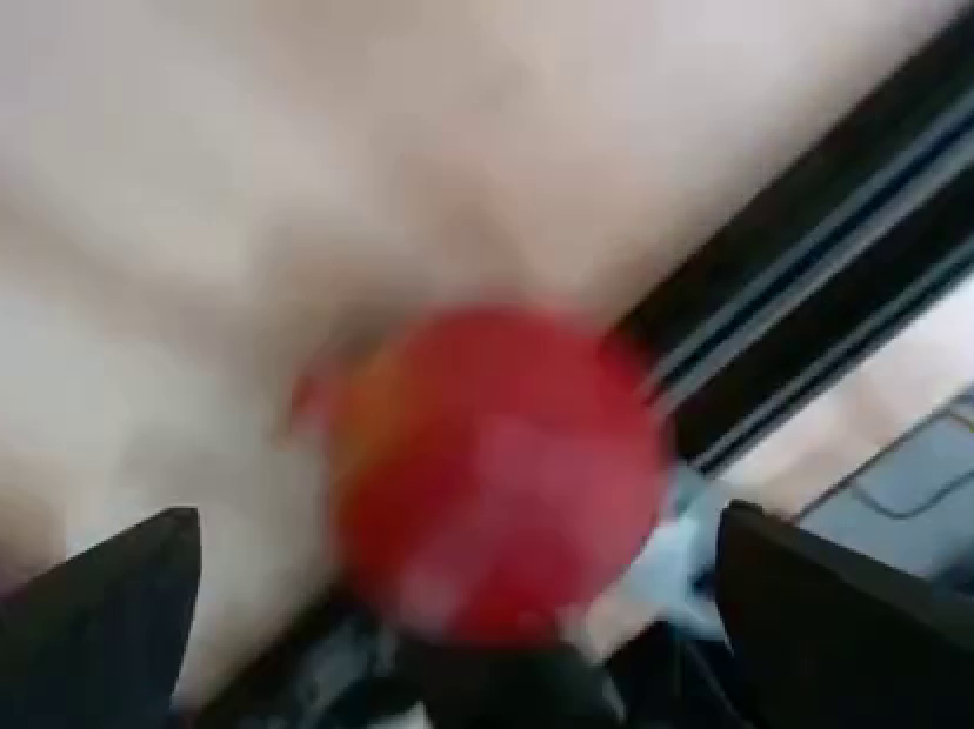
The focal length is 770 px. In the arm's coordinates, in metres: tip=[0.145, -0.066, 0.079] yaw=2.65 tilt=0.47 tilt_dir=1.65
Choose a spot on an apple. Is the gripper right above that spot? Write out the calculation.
Apple: pixel (499, 473)
Where the gripper would land: (336, 226)
Offset right in the picture: about 0.018 m
Offset up in the picture: about -0.023 m
Picture right, in the arm's axes = (cos(yaw), sin(yaw)) = (cos(2.65), sin(2.65)) = (-0.882, 0.472)
Picture up, in the arm's axes = (-sin(yaw), cos(yaw)) = (-0.472, -0.882)
Move = offset right * picture right + offset up * picture up = 0.018 * (-0.882, 0.472) + (-0.023) * (-0.472, -0.882) = (-0.005, 0.029) m
Goal = tip + move = (0.145, -0.066) + (-0.005, 0.029) = (0.140, -0.037) m
Length of the move = sqrt((-0.005)^2 + 0.029^2) = 0.029 m
Lined up (within 0.02 m)? 0.029 >= 0.02, so no
